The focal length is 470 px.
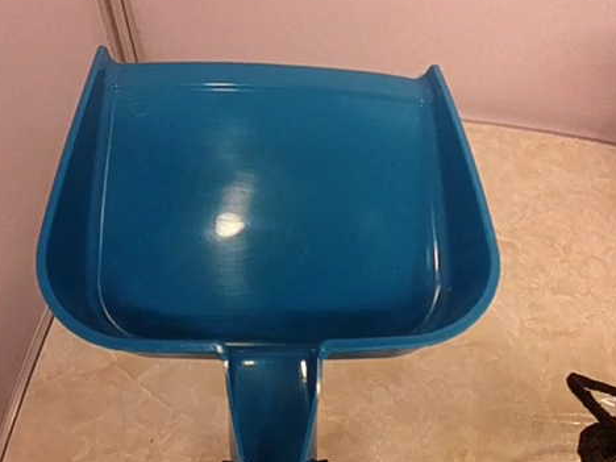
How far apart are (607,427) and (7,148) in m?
0.518

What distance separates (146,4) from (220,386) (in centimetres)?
49.9

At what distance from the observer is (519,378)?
37.8 cm

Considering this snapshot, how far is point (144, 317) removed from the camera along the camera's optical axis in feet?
0.384

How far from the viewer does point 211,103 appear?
14.7 centimetres

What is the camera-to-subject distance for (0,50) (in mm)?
350

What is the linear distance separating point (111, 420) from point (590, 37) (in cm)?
72.1

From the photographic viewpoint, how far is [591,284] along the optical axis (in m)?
0.444

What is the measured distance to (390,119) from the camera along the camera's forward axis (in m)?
0.152

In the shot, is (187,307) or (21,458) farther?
(21,458)

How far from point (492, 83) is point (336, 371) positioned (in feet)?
1.509

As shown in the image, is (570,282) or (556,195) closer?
(570,282)

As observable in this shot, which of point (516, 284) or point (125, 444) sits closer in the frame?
point (125, 444)

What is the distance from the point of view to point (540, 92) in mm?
601

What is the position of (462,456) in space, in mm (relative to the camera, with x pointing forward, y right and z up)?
(334, 129, -180)

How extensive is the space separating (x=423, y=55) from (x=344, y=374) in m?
0.431

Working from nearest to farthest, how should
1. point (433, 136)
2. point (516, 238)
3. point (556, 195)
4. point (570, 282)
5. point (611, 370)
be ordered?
1. point (433, 136)
2. point (611, 370)
3. point (570, 282)
4. point (516, 238)
5. point (556, 195)

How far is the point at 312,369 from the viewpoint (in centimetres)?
9.0

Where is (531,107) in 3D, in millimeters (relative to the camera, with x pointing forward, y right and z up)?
(621, 331, 184)

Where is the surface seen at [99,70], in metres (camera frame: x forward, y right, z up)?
(0.140, -0.069, 0.055)

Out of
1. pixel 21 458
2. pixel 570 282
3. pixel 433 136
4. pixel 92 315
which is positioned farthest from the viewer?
pixel 570 282

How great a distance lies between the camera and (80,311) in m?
0.104

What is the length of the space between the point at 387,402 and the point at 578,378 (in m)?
0.189
